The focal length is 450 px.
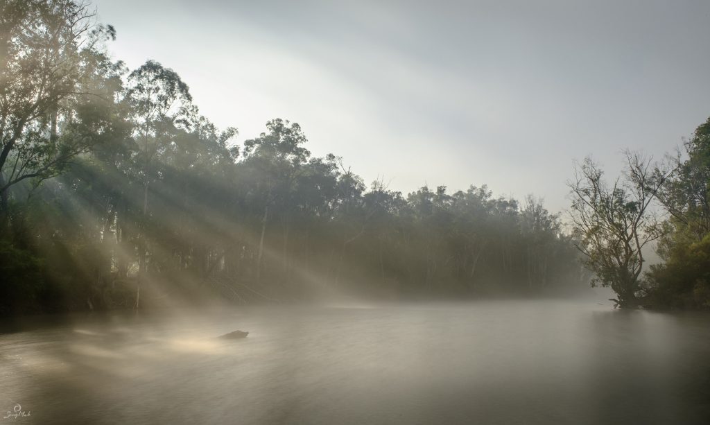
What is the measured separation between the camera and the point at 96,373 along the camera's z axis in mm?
12625

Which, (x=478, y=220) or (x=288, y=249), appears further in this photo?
(x=478, y=220)

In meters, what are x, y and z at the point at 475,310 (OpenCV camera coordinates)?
(10.32, 8.39, 38.75)

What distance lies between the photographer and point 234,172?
47.9 meters

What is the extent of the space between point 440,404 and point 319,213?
48720mm

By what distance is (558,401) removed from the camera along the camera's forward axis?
9805 millimetres

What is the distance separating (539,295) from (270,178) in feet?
173

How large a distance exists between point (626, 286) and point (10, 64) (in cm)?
4700

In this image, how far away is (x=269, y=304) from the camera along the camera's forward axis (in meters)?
45.2

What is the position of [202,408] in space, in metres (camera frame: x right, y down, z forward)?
(-3.16, 4.05, 9.38)

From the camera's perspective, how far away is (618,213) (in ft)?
129

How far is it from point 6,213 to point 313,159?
35258mm

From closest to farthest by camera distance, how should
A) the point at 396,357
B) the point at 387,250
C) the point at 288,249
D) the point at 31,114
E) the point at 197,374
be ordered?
the point at 197,374 < the point at 396,357 < the point at 31,114 < the point at 288,249 < the point at 387,250

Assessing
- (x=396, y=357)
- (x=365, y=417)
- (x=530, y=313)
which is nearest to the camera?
(x=365, y=417)

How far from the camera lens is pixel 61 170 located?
2708 centimetres

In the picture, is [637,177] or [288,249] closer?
[637,177]

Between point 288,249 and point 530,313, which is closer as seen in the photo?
point 530,313

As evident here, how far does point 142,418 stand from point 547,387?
911 centimetres

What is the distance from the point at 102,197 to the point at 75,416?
1268 inches

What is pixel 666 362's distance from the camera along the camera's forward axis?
1417 cm

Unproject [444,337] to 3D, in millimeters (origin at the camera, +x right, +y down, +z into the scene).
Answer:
(4087, 5712, 20688)

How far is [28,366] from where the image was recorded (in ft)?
42.9

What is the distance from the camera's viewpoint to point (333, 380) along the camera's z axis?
12148mm
